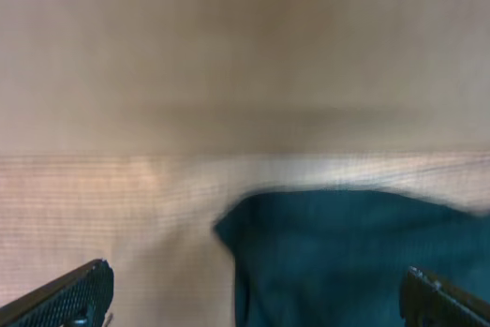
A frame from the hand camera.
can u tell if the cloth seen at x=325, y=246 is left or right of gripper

right

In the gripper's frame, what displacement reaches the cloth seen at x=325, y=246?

right 4.8 cm / down 7.2 cm / forward 9.9 cm

